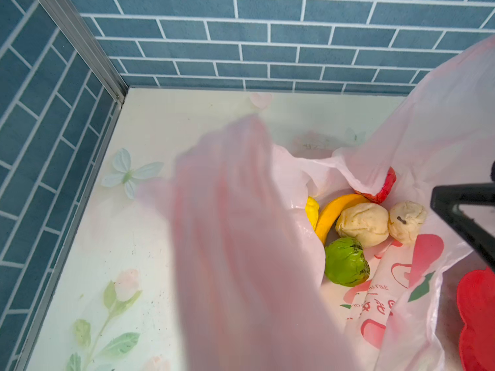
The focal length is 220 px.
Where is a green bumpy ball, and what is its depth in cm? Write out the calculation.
Position in the image: (346, 263)
Edges: (324, 270), (363, 256)
Size in the image = √((363 − 324)² + (270 − 256)²) = 41 px
Real size ≈ 6.2 cm
Distance from the camera = focal length × real size / size in the image = 220 × 6.2 / 41 = 33.3 cm
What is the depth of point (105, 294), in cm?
35.8
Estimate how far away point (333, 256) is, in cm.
32.9
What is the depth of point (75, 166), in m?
0.458
